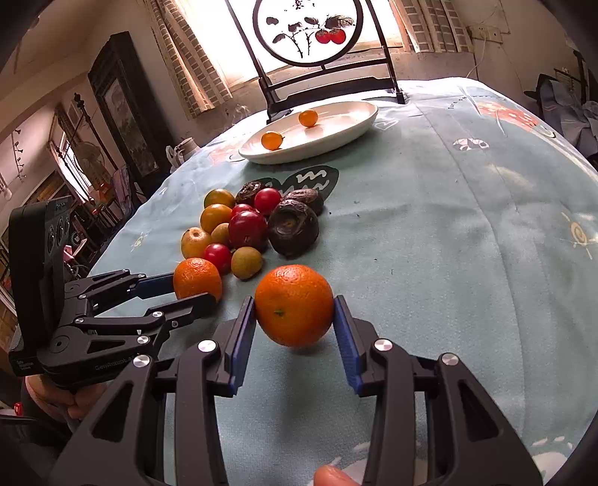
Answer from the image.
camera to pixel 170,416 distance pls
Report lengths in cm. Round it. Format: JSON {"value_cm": 11}
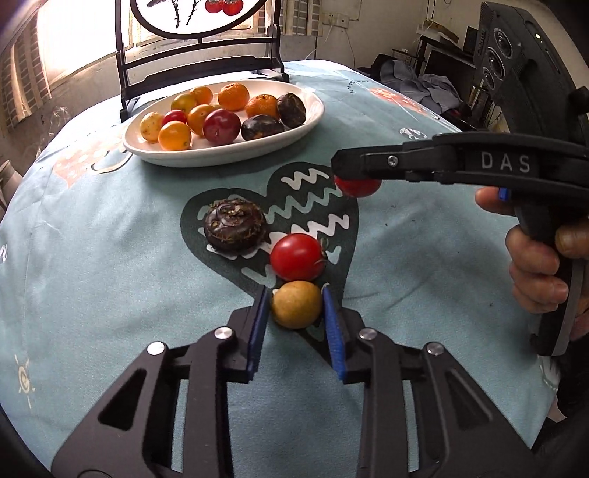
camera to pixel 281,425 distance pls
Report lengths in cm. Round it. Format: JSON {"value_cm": 8}
